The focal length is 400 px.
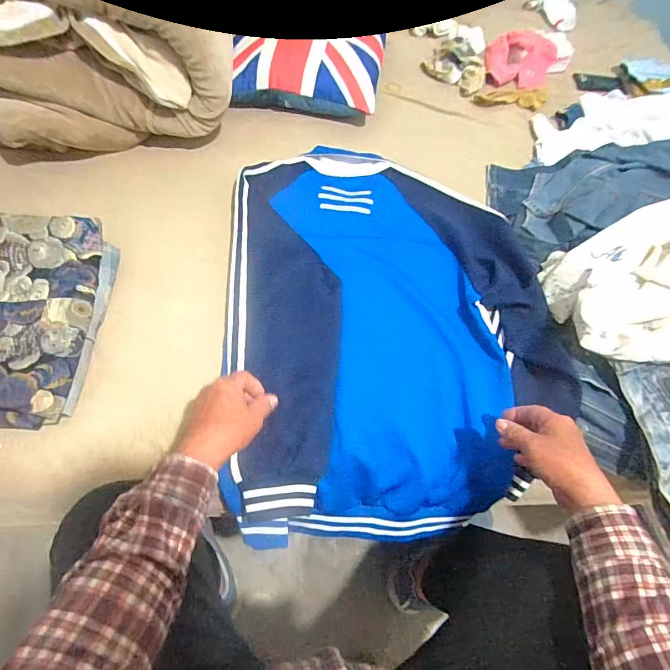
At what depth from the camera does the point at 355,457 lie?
22.88 inches

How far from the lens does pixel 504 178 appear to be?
848 millimetres

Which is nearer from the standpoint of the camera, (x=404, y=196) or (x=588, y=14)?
(x=404, y=196)

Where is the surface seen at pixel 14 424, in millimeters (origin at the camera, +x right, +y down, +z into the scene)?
(-425, 118, 531)

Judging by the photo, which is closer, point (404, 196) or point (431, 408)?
point (431, 408)

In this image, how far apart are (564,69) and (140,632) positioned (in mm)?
1404

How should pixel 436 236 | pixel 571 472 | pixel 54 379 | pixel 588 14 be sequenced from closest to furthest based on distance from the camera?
pixel 571 472, pixel 54 379, pixel 436 236, pixel 588 14

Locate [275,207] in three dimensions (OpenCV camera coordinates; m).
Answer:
(-0.112, -0.238, 0.748)

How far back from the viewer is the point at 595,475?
0.422 metres

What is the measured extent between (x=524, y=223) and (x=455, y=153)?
25.5 centimetres

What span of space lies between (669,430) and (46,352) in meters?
0.866

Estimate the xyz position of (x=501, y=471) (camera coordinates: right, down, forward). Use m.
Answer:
(0.243, 0.199, 0.582)

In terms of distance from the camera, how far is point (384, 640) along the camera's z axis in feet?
2.384

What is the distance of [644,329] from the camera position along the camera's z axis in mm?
587

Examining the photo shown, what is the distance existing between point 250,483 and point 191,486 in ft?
0.515

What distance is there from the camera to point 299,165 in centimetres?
80.2

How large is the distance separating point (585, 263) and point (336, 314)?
40.6cm

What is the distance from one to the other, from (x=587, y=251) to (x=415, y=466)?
443 mm

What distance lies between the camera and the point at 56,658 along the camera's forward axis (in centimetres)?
28.1

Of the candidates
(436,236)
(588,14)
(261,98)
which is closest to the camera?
(436,236)

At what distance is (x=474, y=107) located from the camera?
970mm

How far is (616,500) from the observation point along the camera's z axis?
400 millimetres
